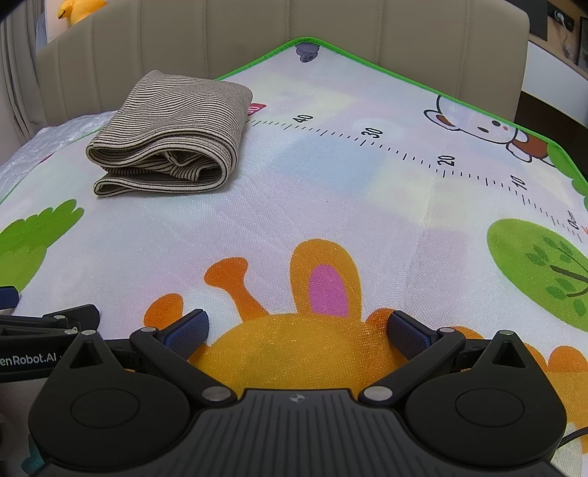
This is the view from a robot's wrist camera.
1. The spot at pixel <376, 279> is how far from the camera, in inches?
It's about 7 in away.
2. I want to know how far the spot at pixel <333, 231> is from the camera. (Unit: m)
It's 0.20 m away.
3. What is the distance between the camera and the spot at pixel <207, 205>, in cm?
Roughly 22 cm from the viewpoint.
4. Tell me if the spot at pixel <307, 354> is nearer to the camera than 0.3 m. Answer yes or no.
Yes
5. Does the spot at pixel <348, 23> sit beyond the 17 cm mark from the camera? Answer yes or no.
Yes
